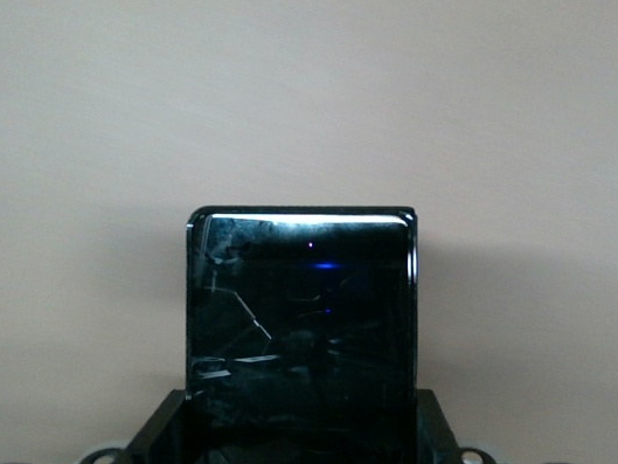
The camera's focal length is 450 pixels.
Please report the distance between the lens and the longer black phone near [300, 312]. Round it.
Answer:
~0.13 metres
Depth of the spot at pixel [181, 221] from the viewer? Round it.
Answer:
~0.20 metres
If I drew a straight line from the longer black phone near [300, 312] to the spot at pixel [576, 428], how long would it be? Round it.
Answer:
~0.17 metres
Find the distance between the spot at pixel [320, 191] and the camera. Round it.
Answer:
~0.20 metres
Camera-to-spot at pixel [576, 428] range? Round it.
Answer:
~0.21 metres
